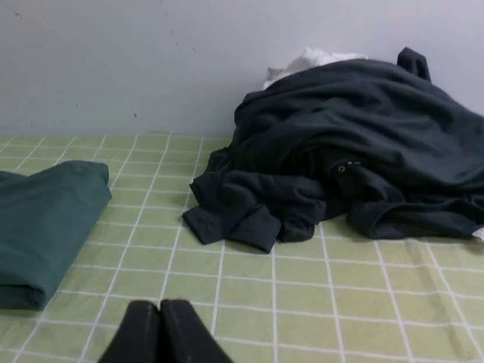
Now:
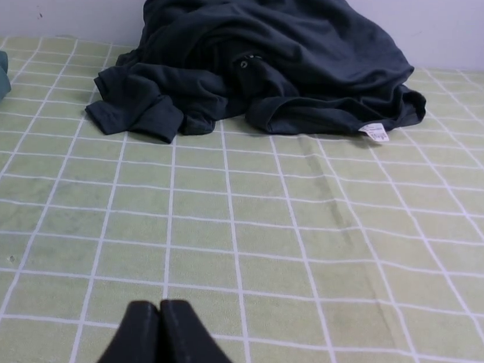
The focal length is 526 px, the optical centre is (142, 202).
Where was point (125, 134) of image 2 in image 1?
[222, 243]
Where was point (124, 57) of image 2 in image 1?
[217, 155]
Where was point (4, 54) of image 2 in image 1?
[104, 165]
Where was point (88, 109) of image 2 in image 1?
[185, 216]
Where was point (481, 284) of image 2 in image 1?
out of view
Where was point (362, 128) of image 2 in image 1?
[476, 233]
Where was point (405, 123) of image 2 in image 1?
out of view
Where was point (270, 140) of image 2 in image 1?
[376, 247]
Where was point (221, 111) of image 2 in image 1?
[321, 215]
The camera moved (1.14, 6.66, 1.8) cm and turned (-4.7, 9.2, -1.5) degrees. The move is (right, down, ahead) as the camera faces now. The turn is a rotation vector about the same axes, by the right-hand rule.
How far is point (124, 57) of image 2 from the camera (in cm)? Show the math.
Match in image 1: (217, 155)
Lens distortion: small
Corrected for the turn = (217, 155) rotated by (4.7, -9.2, 1.5) degrees = (134, 113)
Disparity in y = 113 - 57 = 56 px
Pixels from centre = 113 - 202 = -89 px
Depth = (focal length * move down - pixels from centre * move ahead) / disparity = (526 * 6.66 - (-89) * 1.8) / 56 = (3503.16 - (-160.2)) / 56 = 3663.36 / 56 = 65.4 cm
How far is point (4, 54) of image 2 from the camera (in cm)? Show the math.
Match in image 1: (104, 165)
Lens distortion: small
Corrected for the turn = (104, 165) rotated by (4.7, -9.2, 1.5) degrees = (18, 118)
Disparity in y = 118 - 54 = 64 px
Pixels from centre = 118 - 202 = -84 px
Depth = (focal length * move down - pixels from centre * move ahead) / disparity = (526 * 6.66 - (-84) * 1.8) / 64 = (3503.16 - (-151.2)) / 64 = 3654.36 / 64 = 57.1 cm
